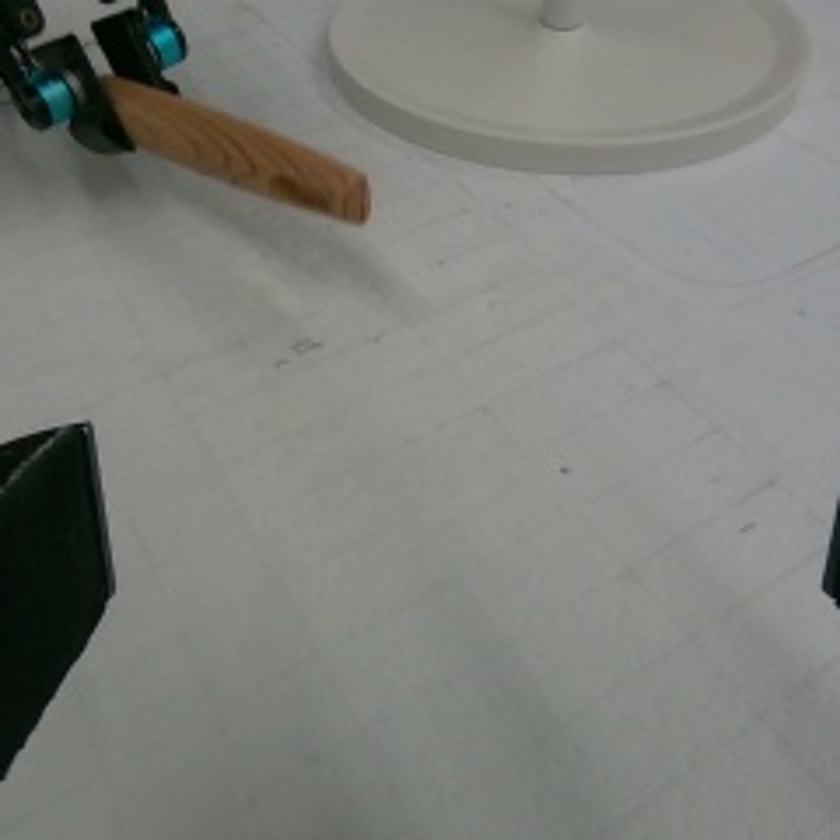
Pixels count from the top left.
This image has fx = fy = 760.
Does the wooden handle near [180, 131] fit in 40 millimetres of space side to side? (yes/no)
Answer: yes
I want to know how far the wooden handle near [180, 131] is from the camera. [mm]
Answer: 237 millimetres
